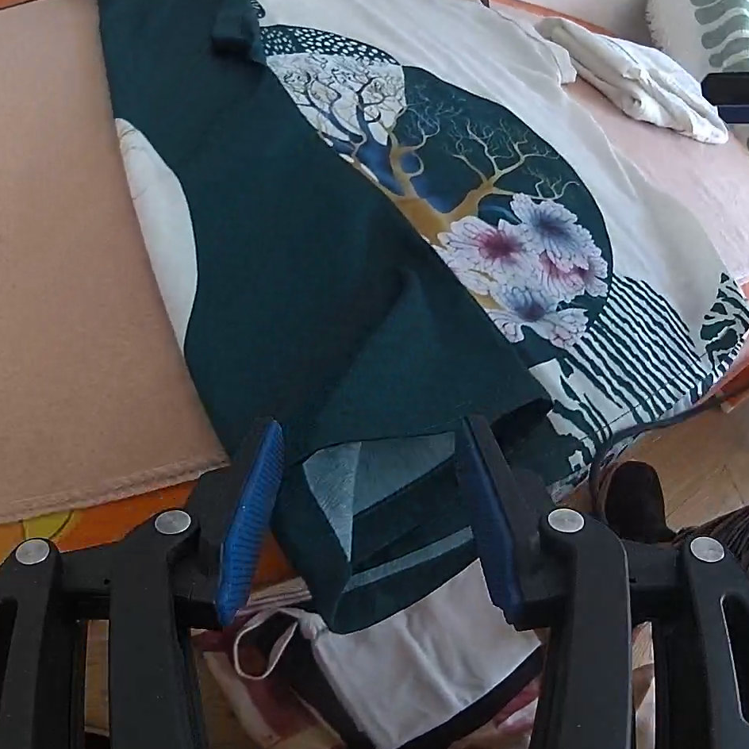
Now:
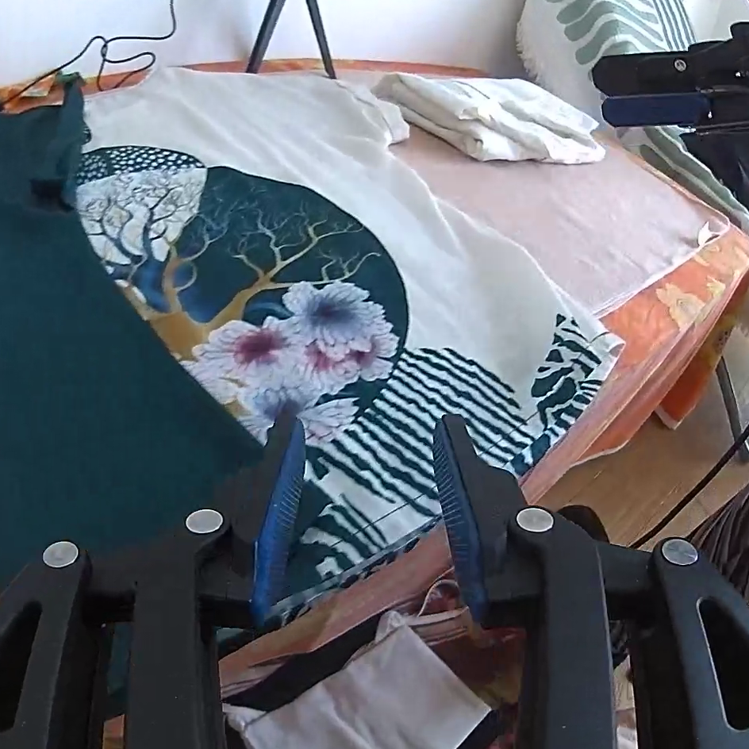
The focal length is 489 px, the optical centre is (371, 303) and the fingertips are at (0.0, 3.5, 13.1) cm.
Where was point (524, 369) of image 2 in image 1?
[695, 314]
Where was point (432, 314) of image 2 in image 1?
[627, 248]
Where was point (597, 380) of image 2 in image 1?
[747, 337]
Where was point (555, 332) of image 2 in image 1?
[720, 288]
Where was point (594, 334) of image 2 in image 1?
[743, 297]
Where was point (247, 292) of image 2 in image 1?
[477, 192]
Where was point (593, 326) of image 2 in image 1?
[740, 290]
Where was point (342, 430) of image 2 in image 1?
[579, 336]
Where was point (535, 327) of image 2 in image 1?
[703, 279]
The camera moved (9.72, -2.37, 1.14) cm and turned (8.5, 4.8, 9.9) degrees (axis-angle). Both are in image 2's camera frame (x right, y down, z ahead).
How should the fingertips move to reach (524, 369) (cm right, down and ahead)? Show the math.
Match in image 1: (695, 314)
Lens distortion: too large to triangulate
Depth by eye ≈ 26.3 cm
Right of the camera ≈ 8.6 cm
Down from the camera ≈ 3.7 cm
From the fingertips = (right, down, depth) − fingertips = (8.6, 3.7, 26.3) − (0.0, 3.5, 13.1) = (8.6, 0.2, 13.2) cm
Would the fingertips close on that exact spot? no
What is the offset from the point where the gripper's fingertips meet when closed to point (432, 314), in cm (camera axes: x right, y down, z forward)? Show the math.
Match in image 1: (627, 248)
Lens distortion: too large to triangulate
Depth by eye ≈ 28.1 cm
Right of the camera = (x − centre x) × depth ÷ focal length = (432 − 371) × 28.1 ÷ 489 = 3.5 cm
Down from the camera = (y − centre y) × depth ÷ focal length = (314 − 303) × 28.1 ÷ 489 = 0.6 cm
From the fingertips = (right, down, depth) − fingertips = (3.5, 0.6, 28.1) − (0.0, 3.5, 13.1) = (3.5, -2.9, 15.0) cm
Would the fingertips close on that exact spot? no
